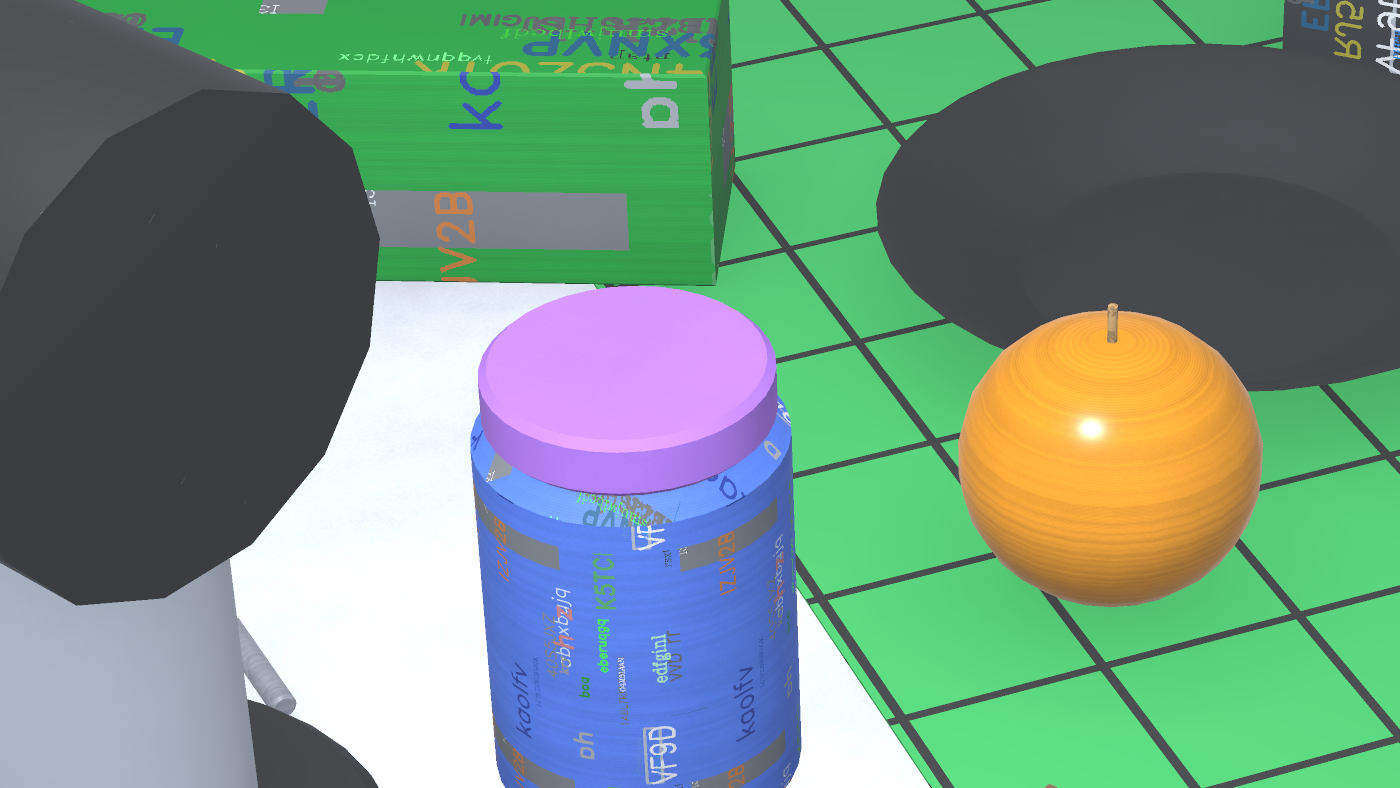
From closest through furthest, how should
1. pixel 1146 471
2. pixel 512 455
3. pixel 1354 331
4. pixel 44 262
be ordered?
pixel 44 262 → pixel 512 455 → pixel 1146 471 → pixel 1354 331

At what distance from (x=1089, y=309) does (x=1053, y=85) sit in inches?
3.86

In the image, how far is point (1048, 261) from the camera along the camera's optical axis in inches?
46.66

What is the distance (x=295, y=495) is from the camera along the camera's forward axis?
43.73 inches

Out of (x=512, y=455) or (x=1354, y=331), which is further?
(x=1354, y=331)

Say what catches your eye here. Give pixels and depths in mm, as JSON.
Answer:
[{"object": "jar", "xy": [637, 546], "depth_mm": 927}]

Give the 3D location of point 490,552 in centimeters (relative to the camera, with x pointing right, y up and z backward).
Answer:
(-4.8, -3.6, -95.2)

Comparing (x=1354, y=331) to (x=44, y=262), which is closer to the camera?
(x=44, y=262)

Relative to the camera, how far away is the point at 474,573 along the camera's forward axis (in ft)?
3.537

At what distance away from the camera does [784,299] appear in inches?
46.51

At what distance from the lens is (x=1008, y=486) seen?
102.2 cm

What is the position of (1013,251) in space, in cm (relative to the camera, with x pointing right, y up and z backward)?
(8.9, 4.1, -118.8)

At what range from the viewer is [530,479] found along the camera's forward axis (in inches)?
36.73

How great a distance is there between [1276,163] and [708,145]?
17.7 cm

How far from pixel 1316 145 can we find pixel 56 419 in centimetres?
53.3

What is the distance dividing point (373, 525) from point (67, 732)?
0.244 meters

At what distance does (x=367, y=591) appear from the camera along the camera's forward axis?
1073 mm

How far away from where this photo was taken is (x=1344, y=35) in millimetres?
1257
